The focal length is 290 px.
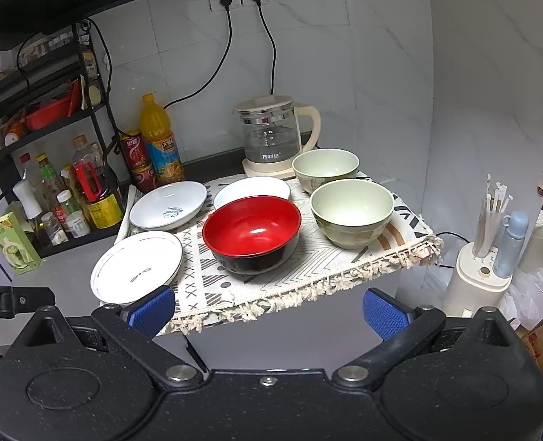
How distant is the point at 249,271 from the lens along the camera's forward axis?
0.461m

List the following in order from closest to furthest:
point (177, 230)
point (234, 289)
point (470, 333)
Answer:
point (470, 333) → point (234, 289) → point (177, 230)

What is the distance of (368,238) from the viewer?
48.3 cm

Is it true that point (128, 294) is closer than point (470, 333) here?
No

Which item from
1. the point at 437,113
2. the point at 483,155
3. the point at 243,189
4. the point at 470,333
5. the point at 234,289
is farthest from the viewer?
the point at 437,113

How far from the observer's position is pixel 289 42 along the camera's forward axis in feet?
2.473

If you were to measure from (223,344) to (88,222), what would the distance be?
0.485 meters

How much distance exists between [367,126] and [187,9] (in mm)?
729

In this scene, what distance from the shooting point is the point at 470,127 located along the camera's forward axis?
87.1 cm

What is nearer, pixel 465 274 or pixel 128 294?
pixel 128 294

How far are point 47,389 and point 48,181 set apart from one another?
2.615 feet

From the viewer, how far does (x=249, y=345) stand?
1.926 feet

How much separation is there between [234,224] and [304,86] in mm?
547

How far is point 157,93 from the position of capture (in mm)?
725

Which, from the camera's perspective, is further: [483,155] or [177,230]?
[483,155]

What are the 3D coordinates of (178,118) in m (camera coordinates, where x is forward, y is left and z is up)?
(0.786, 0.271, 0.298)

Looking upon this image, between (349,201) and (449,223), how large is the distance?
86.4cm

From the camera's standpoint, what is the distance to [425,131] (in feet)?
3.545

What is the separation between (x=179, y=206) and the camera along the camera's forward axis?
729 millimetres

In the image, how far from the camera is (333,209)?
0.575 m

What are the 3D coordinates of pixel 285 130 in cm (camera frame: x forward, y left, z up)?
(70.7, -3.5, 22.5)

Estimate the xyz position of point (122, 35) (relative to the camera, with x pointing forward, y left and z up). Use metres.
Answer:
(0.599, 0.406, 0.503)

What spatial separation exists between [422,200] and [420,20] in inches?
32.96
